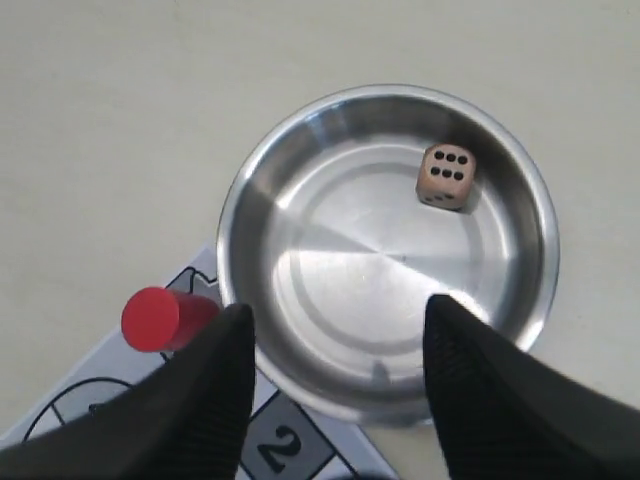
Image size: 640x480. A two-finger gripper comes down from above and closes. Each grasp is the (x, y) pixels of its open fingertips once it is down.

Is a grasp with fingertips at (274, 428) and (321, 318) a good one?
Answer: Yes

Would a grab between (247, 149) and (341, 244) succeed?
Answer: Yes

